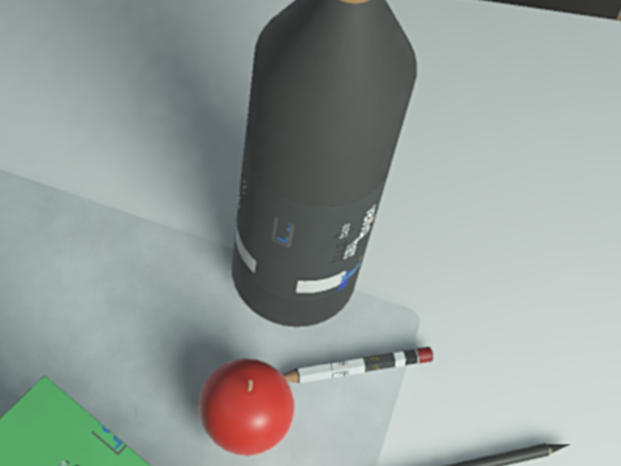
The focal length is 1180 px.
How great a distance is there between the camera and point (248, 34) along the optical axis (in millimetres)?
937

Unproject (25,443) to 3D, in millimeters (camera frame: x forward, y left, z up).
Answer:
(668, 162, -119)

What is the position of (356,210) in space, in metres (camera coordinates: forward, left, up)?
(0.690, -0.026, 0.013)

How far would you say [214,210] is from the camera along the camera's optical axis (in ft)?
2.788

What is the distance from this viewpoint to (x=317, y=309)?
79.0 centimetres

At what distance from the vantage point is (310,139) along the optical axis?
2.041 ft

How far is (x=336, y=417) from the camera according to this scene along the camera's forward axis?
0.778m

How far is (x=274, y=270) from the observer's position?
74.9cm

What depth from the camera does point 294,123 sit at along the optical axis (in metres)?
0.615

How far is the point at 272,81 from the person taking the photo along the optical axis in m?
0.612

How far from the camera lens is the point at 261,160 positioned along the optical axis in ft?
2.188
